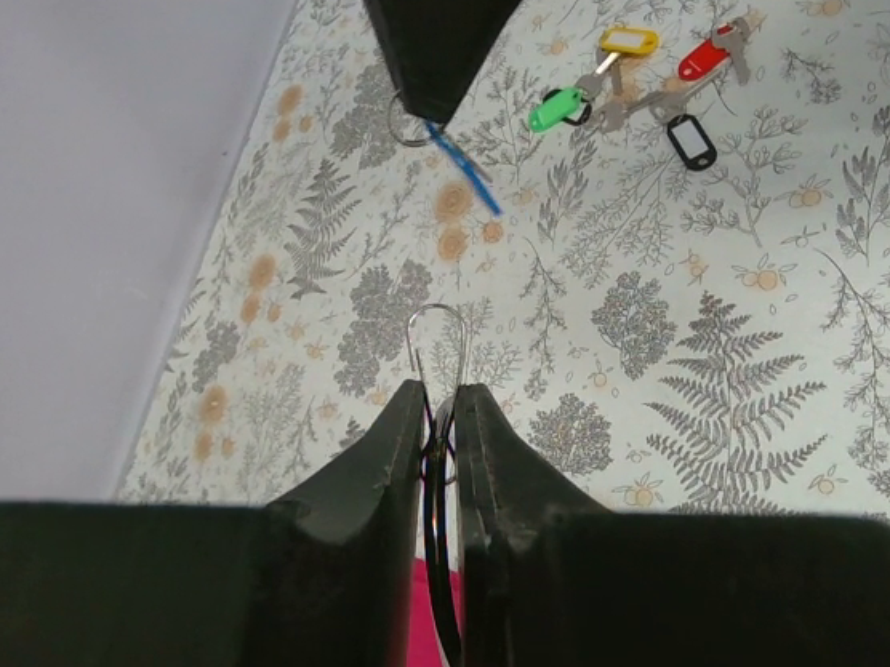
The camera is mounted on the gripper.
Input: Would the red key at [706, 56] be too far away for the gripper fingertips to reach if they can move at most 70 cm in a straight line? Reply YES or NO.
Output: NO
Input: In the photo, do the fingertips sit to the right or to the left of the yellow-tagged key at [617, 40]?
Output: left
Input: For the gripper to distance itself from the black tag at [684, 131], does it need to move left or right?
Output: left
